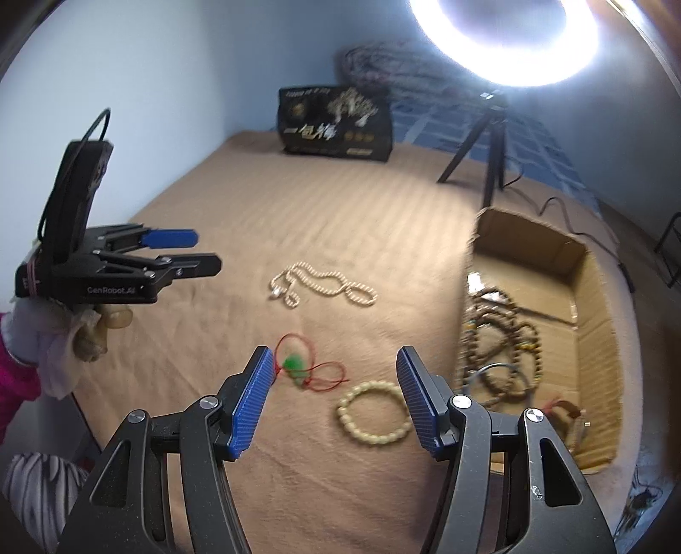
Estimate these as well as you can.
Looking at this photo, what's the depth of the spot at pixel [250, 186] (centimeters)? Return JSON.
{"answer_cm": 44.3}
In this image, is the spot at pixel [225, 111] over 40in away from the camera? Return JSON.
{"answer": false}
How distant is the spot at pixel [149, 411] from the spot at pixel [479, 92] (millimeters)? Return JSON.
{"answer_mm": 1280}
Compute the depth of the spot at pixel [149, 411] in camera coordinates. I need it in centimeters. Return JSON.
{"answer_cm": 20.0}
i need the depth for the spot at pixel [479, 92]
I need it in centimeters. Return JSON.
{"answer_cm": 71.1}
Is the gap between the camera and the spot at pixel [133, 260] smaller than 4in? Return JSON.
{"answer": false}
